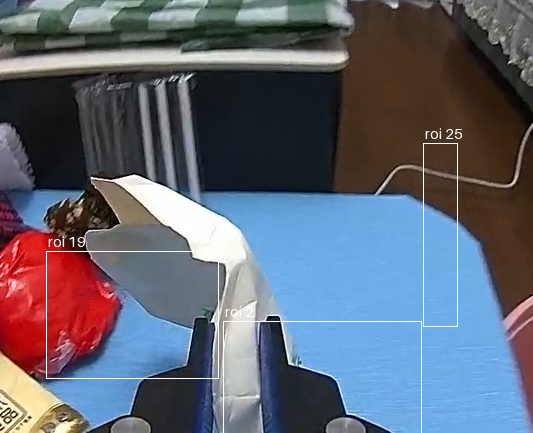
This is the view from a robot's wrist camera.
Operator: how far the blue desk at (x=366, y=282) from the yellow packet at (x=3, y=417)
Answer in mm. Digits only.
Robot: 206
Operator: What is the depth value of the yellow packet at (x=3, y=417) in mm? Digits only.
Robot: 184
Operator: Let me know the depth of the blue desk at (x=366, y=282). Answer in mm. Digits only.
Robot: 288
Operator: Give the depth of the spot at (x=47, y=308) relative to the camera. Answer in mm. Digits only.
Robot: 234
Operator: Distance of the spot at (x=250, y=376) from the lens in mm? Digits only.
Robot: 114
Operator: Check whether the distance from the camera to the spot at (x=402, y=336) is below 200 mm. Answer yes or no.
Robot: No.
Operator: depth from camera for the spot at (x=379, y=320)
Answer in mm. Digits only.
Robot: 267
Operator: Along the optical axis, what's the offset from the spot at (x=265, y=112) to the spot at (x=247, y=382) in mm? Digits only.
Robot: -203
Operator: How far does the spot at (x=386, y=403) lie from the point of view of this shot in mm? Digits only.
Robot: 225
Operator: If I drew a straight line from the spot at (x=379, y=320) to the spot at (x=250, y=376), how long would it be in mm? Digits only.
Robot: 167
